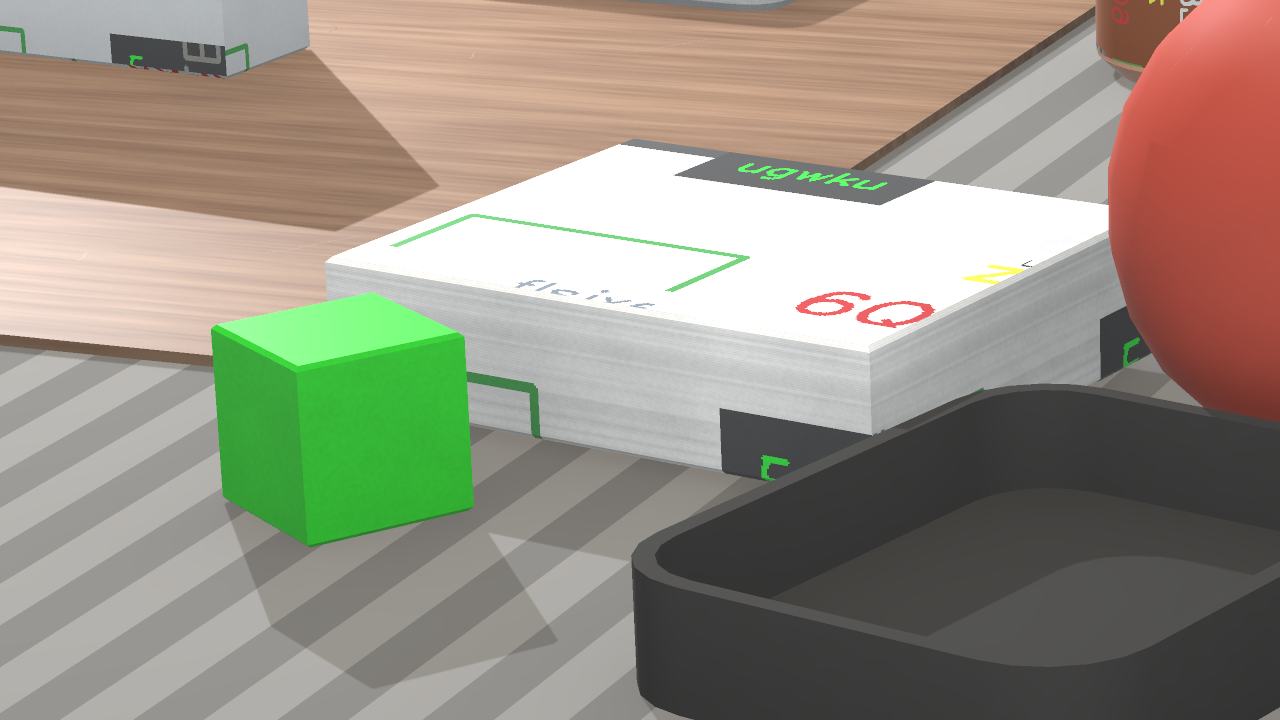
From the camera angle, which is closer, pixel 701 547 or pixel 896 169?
pixel 701 547

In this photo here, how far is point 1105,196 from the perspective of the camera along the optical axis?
86.8cm

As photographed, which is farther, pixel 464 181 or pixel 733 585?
pixel 464 181

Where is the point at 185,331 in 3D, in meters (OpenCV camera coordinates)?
(-0.078, -0.005, 0.803)

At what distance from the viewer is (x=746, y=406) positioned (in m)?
0.712

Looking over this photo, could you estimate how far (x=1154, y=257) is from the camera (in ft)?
2.280

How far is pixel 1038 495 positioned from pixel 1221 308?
4.0 centimetres

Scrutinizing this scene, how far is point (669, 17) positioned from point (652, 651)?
399mm

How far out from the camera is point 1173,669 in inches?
23.65

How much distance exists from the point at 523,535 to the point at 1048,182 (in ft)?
0.688

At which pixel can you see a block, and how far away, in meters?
(343, 418), 0.697 meters

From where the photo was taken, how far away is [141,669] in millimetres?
655

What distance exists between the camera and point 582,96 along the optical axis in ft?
3.115

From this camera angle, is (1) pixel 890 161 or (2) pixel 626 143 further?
(1) pixel 890 161

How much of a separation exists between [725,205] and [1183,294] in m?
0.108

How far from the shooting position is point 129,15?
985mm

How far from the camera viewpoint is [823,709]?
2.009 ft

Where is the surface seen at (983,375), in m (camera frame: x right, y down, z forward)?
(0.053, 0.002, 0.724)
